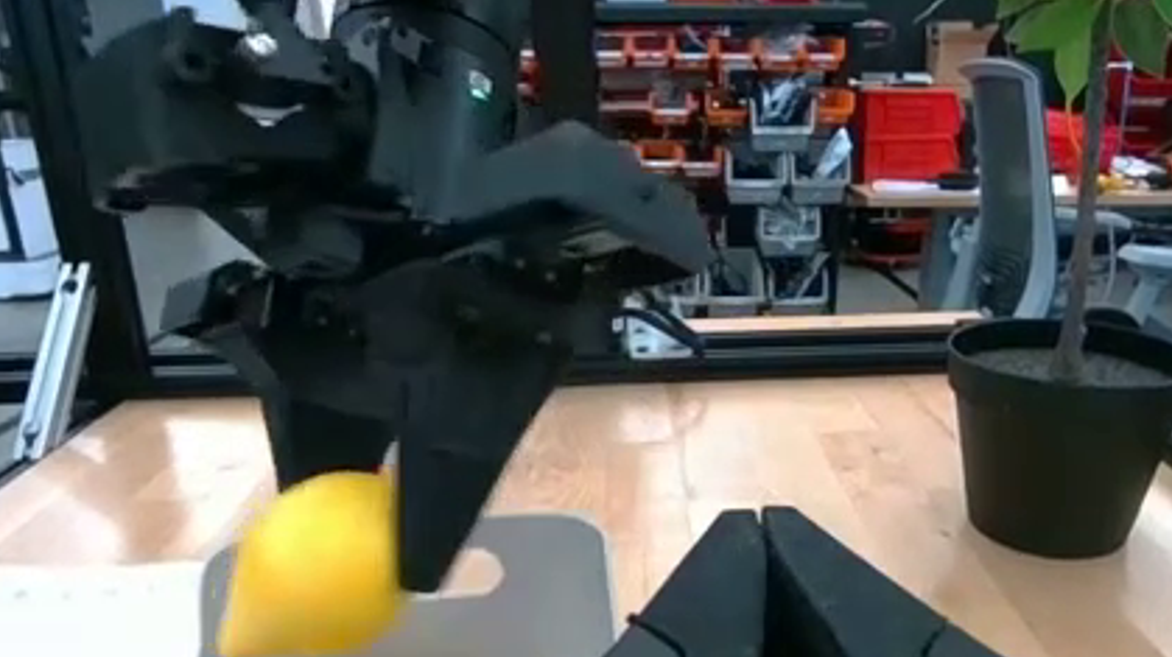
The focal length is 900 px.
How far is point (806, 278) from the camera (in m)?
2.293
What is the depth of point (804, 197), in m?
2.155
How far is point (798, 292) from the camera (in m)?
2.304
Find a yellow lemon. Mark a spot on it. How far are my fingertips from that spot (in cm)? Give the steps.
Where the fingertips would meet: at (753, 540), depth ≈ 10.9 cm
Yellow lemon: at (317, 596), depth ≈ 22.2 cm
Forward = object depth − fingertip depth = 22.2 − 10.9 = 11.3 cm
Right of the fingertips ≈ -9.6 cm
Down from the fingertips ≈ 3.3 cm
Straight-line distance = √(forward² + right² + down²) = √(11.3² + (-9.6)² + 3.3²) = 15.2 cm
